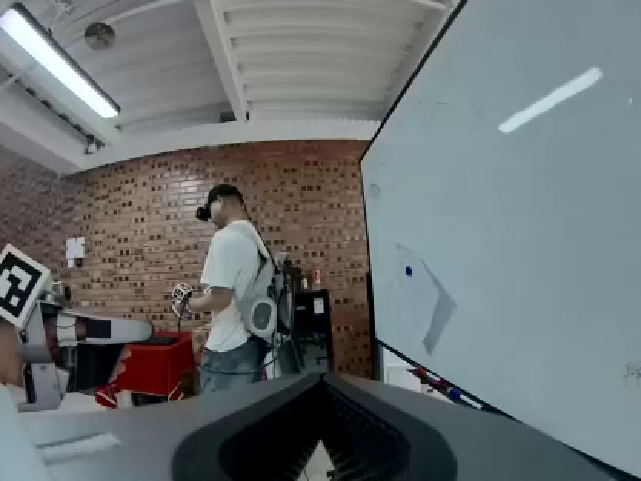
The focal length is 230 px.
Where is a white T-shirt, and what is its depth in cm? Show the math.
Position in the image: (232, 263)
Endpoints: (202, 281), (248, 288)
Apparent size = sqrt((248 - 202)^2 + (288 - 281)^2) = 47 px
Physical size: about 19.7 cm
Distance = focal length * physical size / apparent size = 230 * 19.7 / 47 = 96.4 cm
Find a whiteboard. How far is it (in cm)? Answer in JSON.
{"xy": [501, 246], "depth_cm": 37.6}
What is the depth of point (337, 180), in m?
1.868
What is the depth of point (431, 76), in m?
0.480
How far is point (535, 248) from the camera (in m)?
0.304
